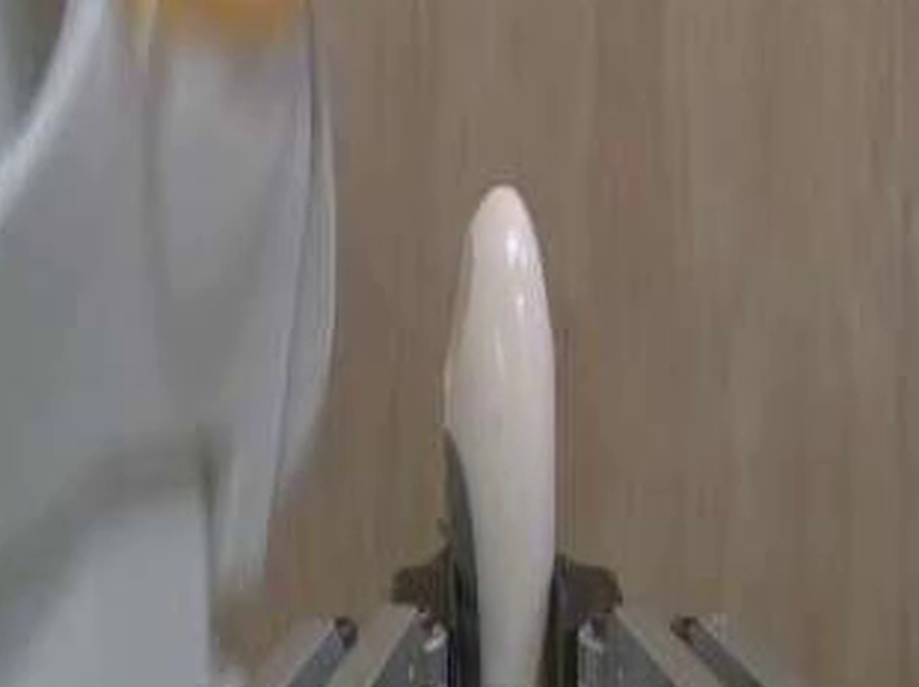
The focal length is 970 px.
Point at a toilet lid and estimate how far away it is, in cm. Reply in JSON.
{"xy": [146, 16], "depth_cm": 26.1}
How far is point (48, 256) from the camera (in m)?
0.235
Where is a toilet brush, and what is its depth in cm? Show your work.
Pixel: (502, 427)
Edges: (446, 447), (555, 447)
Size in pixels = 555 - 446 = 109 px
True size ~ 2.2 cm
Depth = focal length * true size / size in pixels = 970 * 2.2 / 109 = 19.6 cm
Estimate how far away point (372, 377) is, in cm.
63.0
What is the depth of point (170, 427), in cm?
28.5
